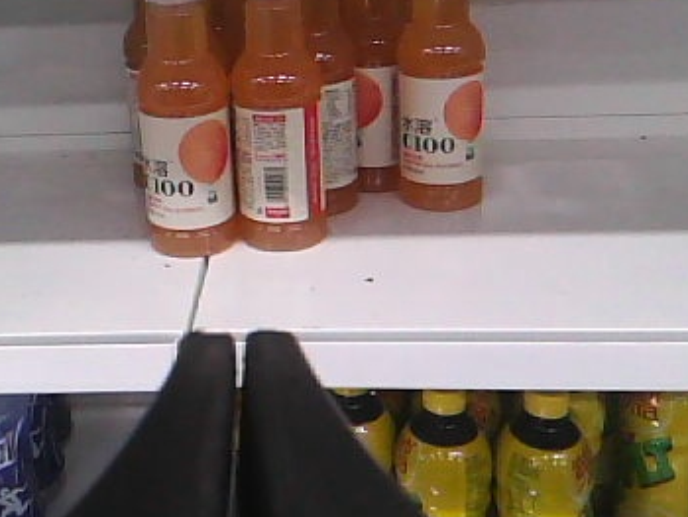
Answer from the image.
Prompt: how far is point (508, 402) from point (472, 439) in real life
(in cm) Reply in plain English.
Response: Estimated: 4 cm.

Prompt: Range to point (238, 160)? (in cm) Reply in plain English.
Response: Estimated at 67 cm.

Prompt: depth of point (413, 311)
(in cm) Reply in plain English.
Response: Roughly 61 cm from the viewpoint.

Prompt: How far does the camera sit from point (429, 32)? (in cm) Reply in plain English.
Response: Approximately 70 cm.

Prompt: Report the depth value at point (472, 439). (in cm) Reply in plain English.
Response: About 71 cm from the camera.

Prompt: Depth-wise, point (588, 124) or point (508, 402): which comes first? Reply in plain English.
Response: That's point (508, 402).

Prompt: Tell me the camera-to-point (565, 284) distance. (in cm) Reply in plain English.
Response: I'd estimate 64 cm.

